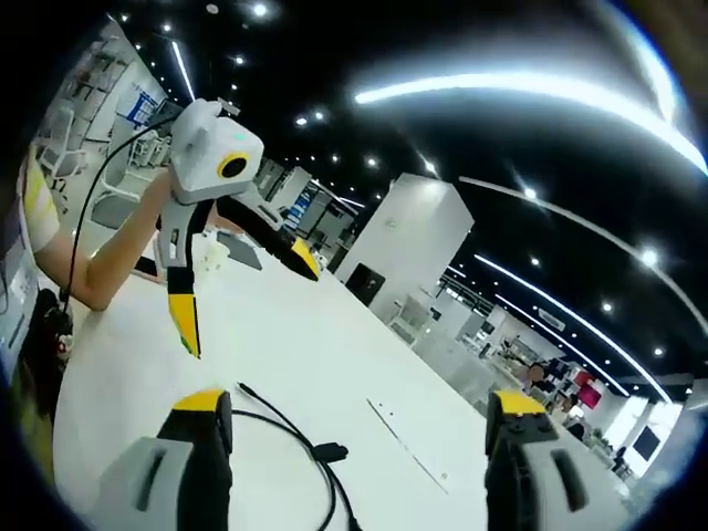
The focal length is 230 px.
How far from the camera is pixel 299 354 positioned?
1.697 ft

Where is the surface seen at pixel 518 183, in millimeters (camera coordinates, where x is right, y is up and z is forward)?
(2052, 1258, 2248)

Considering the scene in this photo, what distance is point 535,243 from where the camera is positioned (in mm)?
3121

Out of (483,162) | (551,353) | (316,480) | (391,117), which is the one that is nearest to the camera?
(316,480)

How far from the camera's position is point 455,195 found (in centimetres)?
308.6

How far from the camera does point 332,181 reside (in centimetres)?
564.2

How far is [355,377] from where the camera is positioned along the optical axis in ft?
1.880

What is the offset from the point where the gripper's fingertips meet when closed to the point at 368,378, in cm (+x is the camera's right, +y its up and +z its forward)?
(2.2, -21.3, 47.7)

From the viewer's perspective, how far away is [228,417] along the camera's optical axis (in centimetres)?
8.4

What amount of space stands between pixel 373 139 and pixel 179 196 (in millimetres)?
4036

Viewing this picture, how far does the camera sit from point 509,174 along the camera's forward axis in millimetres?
2241

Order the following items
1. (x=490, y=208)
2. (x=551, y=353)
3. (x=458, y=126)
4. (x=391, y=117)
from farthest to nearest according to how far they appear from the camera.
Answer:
(x=551, y=353)
(x=490, y=208)
(x=391, y=117)
(x=458, y=126)

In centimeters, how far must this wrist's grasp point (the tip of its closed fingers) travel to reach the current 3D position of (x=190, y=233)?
19.4

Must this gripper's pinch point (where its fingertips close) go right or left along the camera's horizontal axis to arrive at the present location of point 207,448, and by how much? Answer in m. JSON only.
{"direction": "left", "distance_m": 0.062}

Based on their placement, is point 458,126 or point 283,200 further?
point 283,200

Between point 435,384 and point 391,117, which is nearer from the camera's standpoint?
point 435,384

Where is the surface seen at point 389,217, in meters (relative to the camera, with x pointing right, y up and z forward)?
(0.506, 0.988, 3.458)

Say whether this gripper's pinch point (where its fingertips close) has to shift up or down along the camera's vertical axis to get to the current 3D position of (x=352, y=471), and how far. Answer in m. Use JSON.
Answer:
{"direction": "down", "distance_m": 0.238}

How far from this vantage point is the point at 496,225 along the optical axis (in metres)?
3.568

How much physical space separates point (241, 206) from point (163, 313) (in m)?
0.287

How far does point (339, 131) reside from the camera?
3654 millimetres

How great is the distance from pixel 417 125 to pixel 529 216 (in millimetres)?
2111

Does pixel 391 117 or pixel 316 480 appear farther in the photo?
pixel 391 117

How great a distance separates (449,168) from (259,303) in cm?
342.1

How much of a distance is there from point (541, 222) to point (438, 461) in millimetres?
3651

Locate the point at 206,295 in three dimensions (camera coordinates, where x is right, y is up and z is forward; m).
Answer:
(-0.353, -0.033, 0.465)

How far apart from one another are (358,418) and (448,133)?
3.082 m
